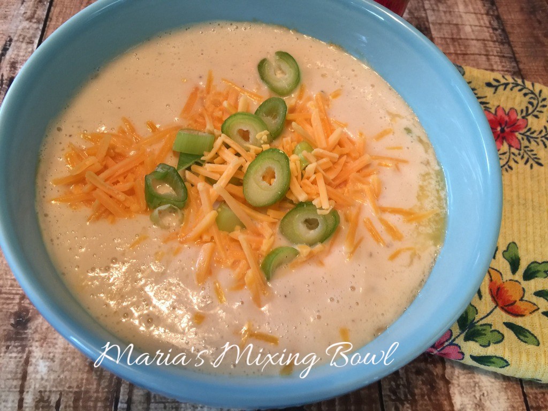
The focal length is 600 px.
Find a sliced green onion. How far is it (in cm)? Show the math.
Pixel: (267, 178)
Edge pixels: (253, 206), (280, 150)
Apparent span = √((280 − 253)² + (206 − 150)²) = 62 px
True span ≈ 1.9 cm
Distance from the camera = focal length × true span ÷ apparent span = 600 × 1.9 ÷ 62 = 18.4 cm
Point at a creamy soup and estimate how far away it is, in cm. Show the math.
Pixel: (167, 266)
Edge pixels: (39, 181), (444, 222)
Apparent span = √((444 − 39)² + (222 − 181)²) = 407 px
True span ≈ 13.0 cm
Distance from the camera = focal length × true span ÷ apparent span = 600 × 13.0 ÷ 407 = 19.2 cm
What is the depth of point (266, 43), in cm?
22.8
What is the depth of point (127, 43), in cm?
21.7
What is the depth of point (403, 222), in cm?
19.9
